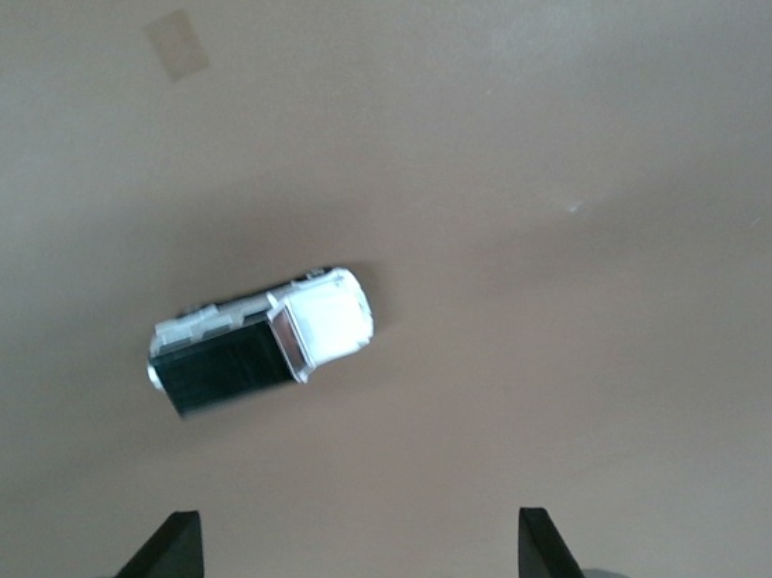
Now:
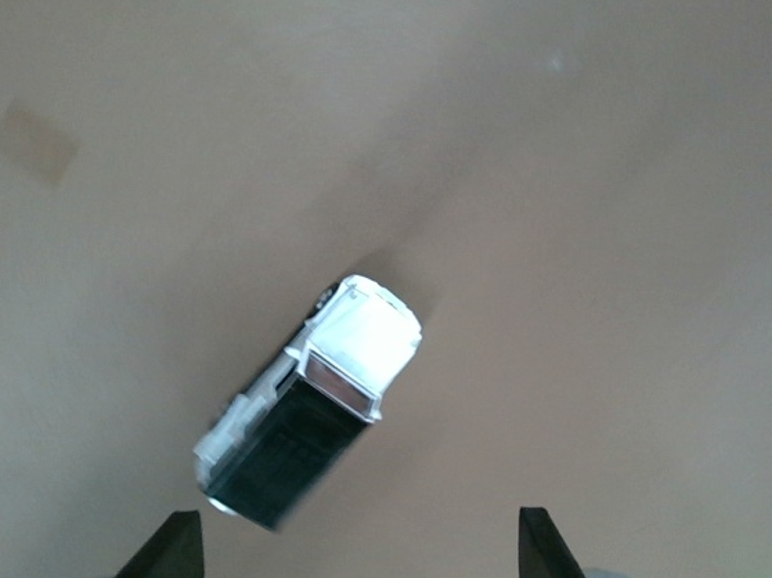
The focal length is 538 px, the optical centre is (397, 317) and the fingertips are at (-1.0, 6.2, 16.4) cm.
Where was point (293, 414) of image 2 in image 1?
[247, 342]
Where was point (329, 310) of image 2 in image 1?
[315, 285]
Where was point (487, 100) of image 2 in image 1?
[511, 205]
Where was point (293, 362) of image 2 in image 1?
[267, 306]
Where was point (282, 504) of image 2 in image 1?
[201, 400]
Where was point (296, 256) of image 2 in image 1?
[314, 231]
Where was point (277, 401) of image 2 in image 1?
[240, 327]
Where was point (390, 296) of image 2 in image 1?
[363, 300]
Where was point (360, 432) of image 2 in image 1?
[286, 382]
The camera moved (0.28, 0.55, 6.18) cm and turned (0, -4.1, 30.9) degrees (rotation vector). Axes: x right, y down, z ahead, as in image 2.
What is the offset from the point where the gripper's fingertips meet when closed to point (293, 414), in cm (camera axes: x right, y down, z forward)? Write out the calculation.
Match in image 1: (247, 342)
Lens distortion: small
With the camera's turn undone = (247, 342) rotated by (0, 4.1, -30.9) degrees = (319, 404)
Disparity in x = 319 - 293 = 26 px
Pixels from centre = 319 - 397 = -78 px
Depth = (focal length * move right - pixels from centre * move ahead) / disparity = (538 * 0.28 - (-78) * 6.18) / 26 = (150.64 - (-482.04)) / 26 = 632.68 / 26 = 24.3 cm
Right of the camera = (x - centre x) * depth / focal length = (293 - 397) * 24.3 / 538 = -4.7 cm
Down from the camera = (y - centre y) * depth / focal length = (414 - 317) * 24.3 / 538 = 4.4 cm
Offset = (right, down, depth) - fingertips = (-4.7, 4.4, 24.3) - (-1.0, 6.2, 16.4) = (-3.7, -1.8, 7.9) cm
Between the fingers? no
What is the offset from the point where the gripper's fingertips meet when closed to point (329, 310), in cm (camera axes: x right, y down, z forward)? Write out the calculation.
Match in image 1: (315, 285)
Lens distortion: small
With the camera's turn undone = (315, 285) rotated by (0, 4.1, -30.9) degrees = (347, 321)
Disparity in x = 347 - 329 = 18 px
Pixels from centre = 347 - 397 = -50 px
Depth = (focal length * move right - pixels from centre * move ahead) / disparity = (538 * 0.28 - (-50) * 6.18) / 18 = (150.64 - (-309)) / 18 = 459.64 / 18 = 25.5 cm
Right of the camera = (x - centre x) * depth / focal length = (329 - 397) * 25.5 / 538 = -3.2 cm
Down from the camera = (y - centre y) * depth / focal length = (310 - 317) * 25.5 / 538 = -0.3 cm
Offset = (right, down, depth) - fingertips = (-3.2, -0.3, 25.5) - (-1.0, 6.2, 16.4) = (-2.2, -6.5, 9.1) cm
Between the fingers? no
